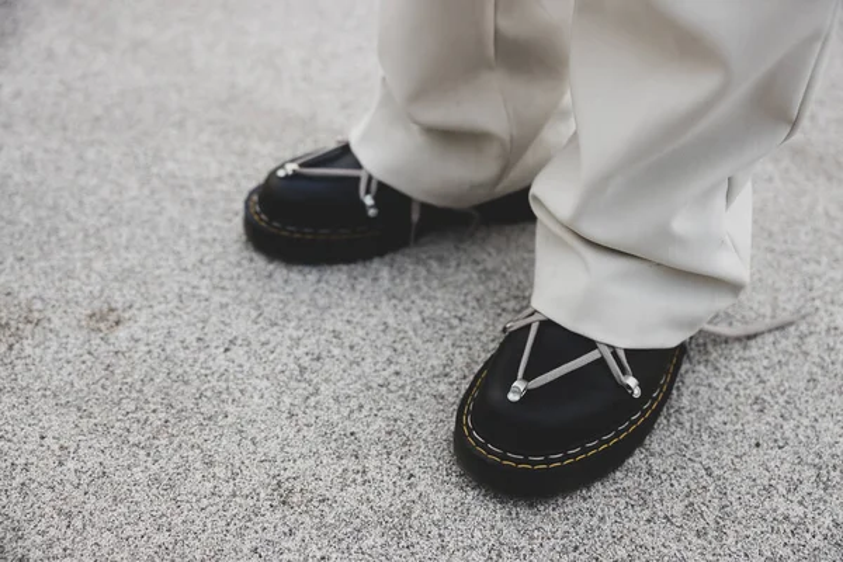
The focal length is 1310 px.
1. How much distance lies between the boot sole @ (x=350, y=239) and the black leather boot @ (x=349, y=211), point to point? Reply in plain English.
Around 1.9cm, point to point.
2. How far away from the viewer does the black leather boot @ (x=349, y=211) sit? Reply in plain English.
Depth: 85.8cm.
